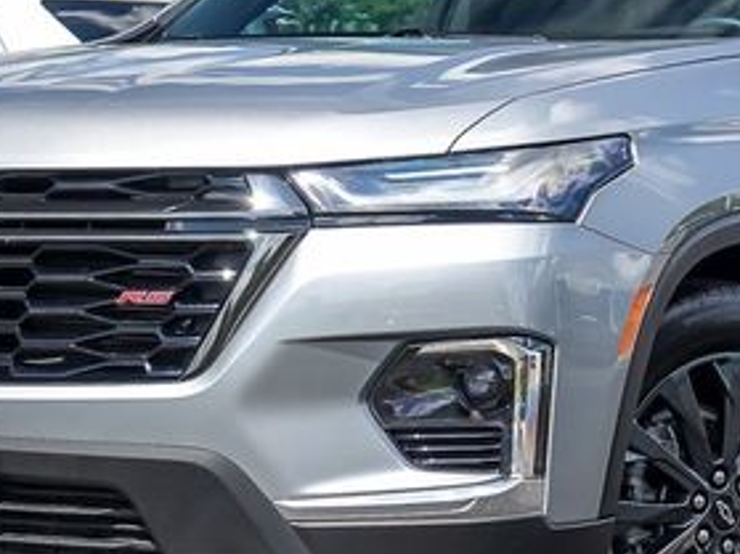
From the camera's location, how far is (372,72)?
175 inches

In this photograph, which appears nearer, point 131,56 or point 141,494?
point 141,494

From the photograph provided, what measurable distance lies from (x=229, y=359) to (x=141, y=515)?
0.32 metres

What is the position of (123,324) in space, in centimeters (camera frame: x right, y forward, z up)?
(-42, 417, -8)

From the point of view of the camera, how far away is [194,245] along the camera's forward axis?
411 centimetres

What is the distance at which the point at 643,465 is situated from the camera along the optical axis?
4.44 metres

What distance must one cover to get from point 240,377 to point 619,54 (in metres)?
1.07

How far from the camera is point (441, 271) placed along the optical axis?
408 centimetres

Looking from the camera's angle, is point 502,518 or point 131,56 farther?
point 131,56

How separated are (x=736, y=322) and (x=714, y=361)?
0.28 ft

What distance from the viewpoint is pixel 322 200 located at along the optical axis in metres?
4.08

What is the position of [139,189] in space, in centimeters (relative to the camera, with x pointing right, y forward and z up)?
(-39, 417, 15)

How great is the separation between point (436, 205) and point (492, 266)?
0.14 m

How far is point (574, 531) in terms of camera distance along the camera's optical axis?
418cm

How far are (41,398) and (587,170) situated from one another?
3.34ft

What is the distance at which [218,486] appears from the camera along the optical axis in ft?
13.5

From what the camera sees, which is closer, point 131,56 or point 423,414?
point 423,414

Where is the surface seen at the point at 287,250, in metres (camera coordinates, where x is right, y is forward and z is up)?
(-0.14, 4.08, 0.04)

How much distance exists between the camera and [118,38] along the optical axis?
576 centimetres

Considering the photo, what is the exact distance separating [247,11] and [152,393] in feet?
6.05

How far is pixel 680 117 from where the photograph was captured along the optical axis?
4493 mm
